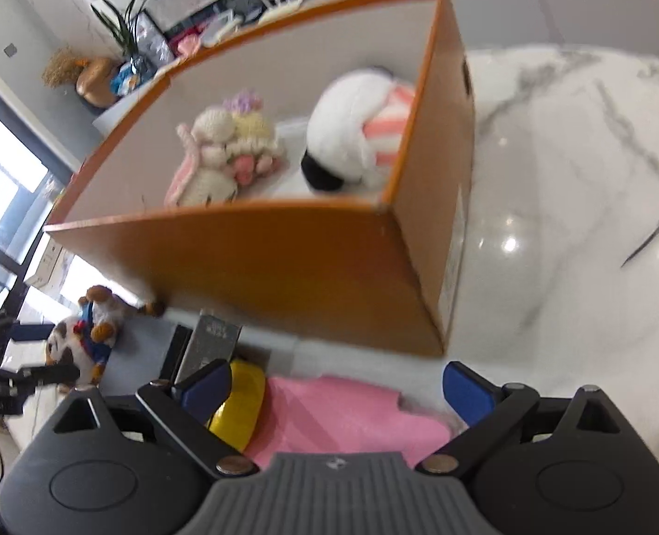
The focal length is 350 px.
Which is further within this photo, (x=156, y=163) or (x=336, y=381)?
(x=156, y=163)

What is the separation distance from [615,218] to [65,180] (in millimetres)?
2962

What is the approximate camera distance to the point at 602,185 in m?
0.173

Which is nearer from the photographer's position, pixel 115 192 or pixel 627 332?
pixel 627 332

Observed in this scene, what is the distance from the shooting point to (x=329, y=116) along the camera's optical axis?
0.212 metres

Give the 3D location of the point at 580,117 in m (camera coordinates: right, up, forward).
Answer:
(0.206, 0.128, 0.208)

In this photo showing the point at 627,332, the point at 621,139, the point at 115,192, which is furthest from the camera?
the point at 115,192

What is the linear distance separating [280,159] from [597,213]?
0.250 meters

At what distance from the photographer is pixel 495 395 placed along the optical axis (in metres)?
0.084

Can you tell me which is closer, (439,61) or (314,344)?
(439,61)

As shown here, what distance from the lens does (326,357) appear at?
0.635 ft

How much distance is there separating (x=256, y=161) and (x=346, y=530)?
282 mm

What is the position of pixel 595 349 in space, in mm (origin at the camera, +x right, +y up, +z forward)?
(135, -41, 133)

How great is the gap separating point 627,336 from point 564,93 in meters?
0.228

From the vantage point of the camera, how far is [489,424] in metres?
0.065

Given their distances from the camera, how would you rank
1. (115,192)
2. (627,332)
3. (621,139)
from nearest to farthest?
(627,332)
(621,139)
(115,192)

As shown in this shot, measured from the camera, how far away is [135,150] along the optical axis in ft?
1.001

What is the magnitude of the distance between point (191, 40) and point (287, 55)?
1.639m

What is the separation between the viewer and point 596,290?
0.147 m

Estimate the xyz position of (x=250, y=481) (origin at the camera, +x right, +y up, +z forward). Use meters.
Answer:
(-0.014, -0.037, 0.050)

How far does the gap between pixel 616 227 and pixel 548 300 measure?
7.3 centimetres

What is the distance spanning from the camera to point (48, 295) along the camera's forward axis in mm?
415

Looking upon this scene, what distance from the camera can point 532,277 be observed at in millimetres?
169
